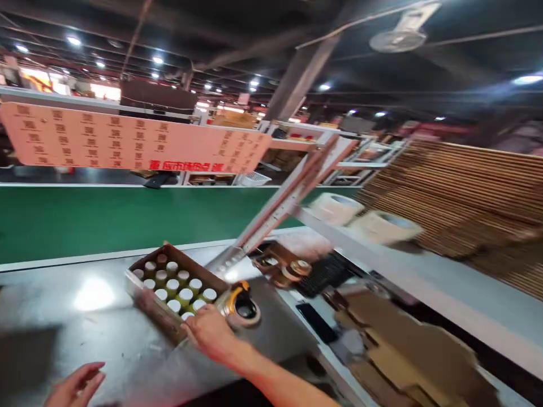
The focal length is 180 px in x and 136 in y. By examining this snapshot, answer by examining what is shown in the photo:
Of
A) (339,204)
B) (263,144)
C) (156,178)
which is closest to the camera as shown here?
(263,144)

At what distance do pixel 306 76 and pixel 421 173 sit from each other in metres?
3.496

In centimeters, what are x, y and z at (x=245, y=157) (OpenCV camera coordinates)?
(-6.9, -18.1, 56.0)

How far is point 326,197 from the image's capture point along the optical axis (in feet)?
2.740

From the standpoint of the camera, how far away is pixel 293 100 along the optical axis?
351.4 centimetres

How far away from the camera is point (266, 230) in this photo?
99.1 centimetres

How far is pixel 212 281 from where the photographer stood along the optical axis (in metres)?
0.566

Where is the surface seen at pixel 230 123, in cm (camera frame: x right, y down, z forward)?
(-29.9, -85.3, 146.3)

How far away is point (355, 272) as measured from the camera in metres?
1.531

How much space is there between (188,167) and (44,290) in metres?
0.862

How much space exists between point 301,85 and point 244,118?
2.557 m

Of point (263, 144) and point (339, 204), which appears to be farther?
point (339, 204)

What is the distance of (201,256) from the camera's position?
0.967 metres

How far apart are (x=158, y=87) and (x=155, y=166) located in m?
1.088

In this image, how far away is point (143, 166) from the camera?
1.205ft

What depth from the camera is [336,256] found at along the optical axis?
1493 mm

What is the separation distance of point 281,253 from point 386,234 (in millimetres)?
546

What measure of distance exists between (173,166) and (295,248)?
0.922m

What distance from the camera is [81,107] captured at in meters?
0.680

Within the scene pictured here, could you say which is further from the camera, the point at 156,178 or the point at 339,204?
the point at 156,178

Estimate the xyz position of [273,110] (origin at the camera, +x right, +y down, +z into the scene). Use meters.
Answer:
(0.031, -2.400, 3.910)

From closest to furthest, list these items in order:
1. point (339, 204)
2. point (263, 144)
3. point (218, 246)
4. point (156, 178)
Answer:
point (263, 144)
point (339, 204)
point (218, 246)
point (156, 178)
